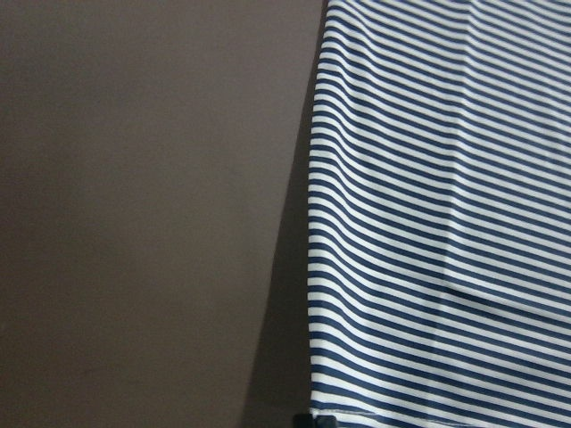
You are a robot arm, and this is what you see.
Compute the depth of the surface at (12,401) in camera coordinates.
0.17 meters
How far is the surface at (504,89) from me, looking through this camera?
0.24 meters
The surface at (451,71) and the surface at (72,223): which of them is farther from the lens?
the surface at (451,71)
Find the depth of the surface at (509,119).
0.24 meters
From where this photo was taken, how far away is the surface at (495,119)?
0.24 meters
